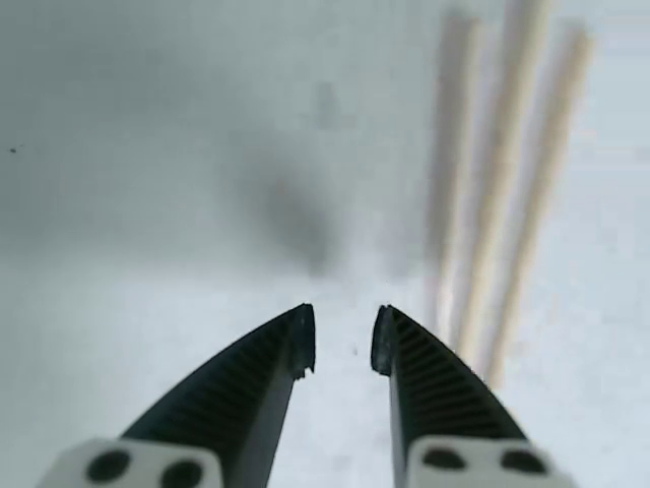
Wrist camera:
Do you think the spot at pixel (132, 408) or the spot at pixel (134, 34) is closer to the camera? Answer in a sentence.
Answer:
Of the spot at pixel (132, 408) and the spot at pixel (134, 34), nearest the camera position is the spot at pixel (134, 34).
Quick one: depth of the spot at pixel (46, 398) in cm? Answer in a sentence.
Answer:
From the viewpoint of this photo, the spot at pixel (46, 398) is 14.8 cm away.
Is the gap between the camera and the spot at pixel (389, 125) smaller than 7 cm? (Y/N)
Answer:
N
Compute the depth of the spot at pixel (38, 346) in camera coordinates. Measure in cm. Answer in a sentence.
Answer:
Along the camera's viewing axis, the spot at pixel (38, 346) is 14.3 cm out.
Is the gap between the camera and the spot at pixel (133, 334) smaller than 30 cm? (Y/N)
Answer:
Y
please estimate depth for the spot at pixel (545, 34)
Measure in cm. Answer in a sentence.
Answer:
The spot at pixel (545, 34) lies at roughly 12.3 cm from the camera.
